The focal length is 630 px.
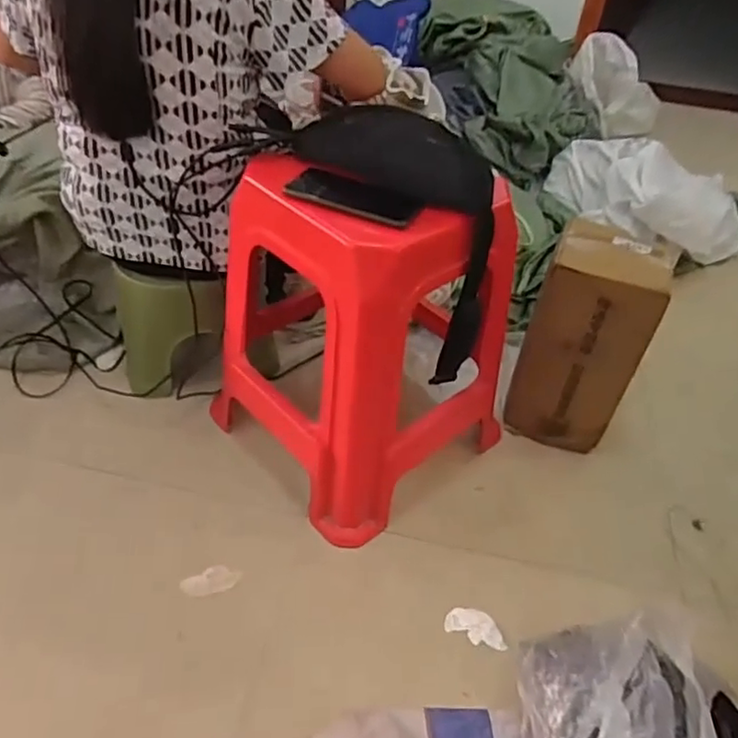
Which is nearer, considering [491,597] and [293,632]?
[293,632]

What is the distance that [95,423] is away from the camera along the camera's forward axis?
3.643 ft

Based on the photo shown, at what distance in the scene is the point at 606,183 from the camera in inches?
69.08

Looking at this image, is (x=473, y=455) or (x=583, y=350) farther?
(x=473, y=455)

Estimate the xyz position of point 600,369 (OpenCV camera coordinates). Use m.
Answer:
(0.383, 0.002, 1.034)

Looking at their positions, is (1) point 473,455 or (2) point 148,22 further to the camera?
(1) point 473,455

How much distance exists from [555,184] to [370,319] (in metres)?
1.33

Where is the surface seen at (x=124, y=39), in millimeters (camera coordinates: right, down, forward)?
(-320, -431, 829)

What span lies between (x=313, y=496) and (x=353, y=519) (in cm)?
7.7

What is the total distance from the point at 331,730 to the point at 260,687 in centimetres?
11.0

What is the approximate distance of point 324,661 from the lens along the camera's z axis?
85.4cm

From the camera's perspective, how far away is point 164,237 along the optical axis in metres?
1.03

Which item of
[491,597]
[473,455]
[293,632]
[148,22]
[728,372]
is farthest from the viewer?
[728,372]

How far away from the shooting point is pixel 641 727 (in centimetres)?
66.7

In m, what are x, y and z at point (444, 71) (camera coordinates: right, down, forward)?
(0.264, -1.041, 2.207)

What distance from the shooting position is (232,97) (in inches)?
35.04

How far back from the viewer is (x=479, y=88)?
2023 mm

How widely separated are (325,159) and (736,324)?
143.9cm

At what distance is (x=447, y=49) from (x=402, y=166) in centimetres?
164.1

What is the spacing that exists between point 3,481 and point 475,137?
1618 millimetres

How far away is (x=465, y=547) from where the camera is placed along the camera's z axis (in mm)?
1060

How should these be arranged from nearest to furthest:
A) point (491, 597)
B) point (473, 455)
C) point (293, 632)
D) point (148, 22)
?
point (148, 22) < point (293, 632) < point (491, 597) < point (473, 455)

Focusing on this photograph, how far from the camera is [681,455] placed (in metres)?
1.19
